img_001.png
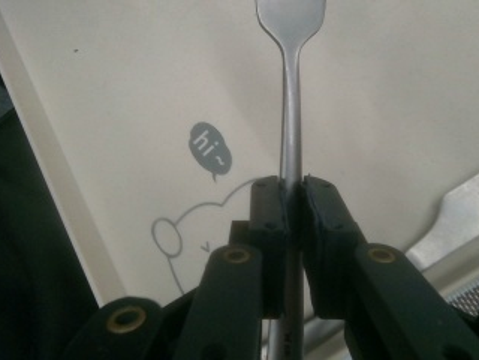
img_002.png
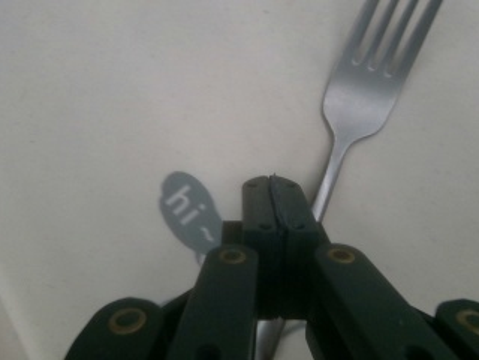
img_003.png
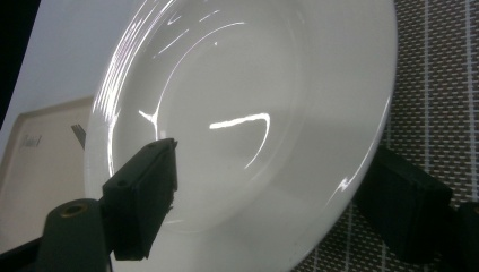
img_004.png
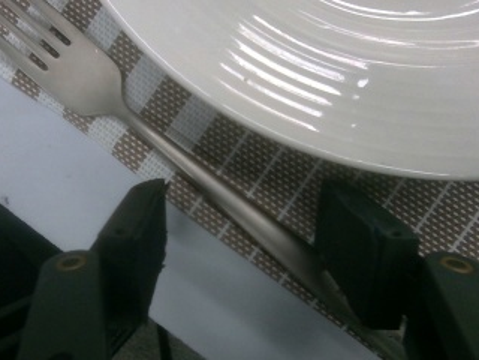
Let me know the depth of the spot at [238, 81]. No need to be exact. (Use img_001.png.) 17 cm from the camera.
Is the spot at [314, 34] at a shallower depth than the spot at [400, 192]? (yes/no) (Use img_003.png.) no
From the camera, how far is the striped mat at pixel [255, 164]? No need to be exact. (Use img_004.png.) It's 11 cm away.
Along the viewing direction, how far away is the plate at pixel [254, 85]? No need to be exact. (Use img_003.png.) It's about 14 cm away.
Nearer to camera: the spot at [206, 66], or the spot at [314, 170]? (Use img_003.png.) Pretty sure it's the spot at [314, 170].
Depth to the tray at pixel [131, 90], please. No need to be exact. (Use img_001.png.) The depth is 19 cm.
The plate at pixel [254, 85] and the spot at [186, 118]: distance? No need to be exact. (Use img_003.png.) 6 cm or so.
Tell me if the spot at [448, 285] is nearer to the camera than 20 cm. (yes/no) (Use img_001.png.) yes
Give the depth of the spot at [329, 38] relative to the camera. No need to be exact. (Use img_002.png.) Approximately 12 cm.
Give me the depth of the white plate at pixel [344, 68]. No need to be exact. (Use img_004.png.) It's 8 cm away.
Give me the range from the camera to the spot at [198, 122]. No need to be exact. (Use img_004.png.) I'd estimate 11 cm.
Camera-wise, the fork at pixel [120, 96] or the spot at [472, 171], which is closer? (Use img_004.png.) The spot at [472, 171], I think.
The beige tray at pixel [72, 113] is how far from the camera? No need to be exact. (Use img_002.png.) I'd say 12 cm.
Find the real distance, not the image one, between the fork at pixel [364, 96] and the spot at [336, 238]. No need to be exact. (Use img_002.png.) Straight line: 5 cm.
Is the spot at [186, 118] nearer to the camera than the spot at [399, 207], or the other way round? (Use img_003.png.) The spot at [399, 207] is in front.
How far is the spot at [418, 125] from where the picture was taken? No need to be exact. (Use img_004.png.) I'd say 8 cm.
